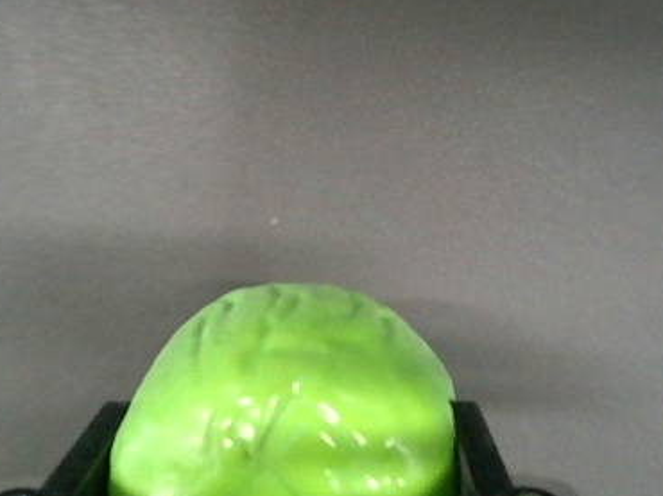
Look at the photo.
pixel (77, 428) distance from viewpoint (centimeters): 21.6
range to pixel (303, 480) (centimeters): 12.3
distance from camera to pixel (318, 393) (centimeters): 12.6
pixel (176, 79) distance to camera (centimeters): 20.5
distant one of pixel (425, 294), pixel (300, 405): pixel (425, 294)
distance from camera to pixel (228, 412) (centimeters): 12.5
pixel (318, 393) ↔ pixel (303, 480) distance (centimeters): 1.5
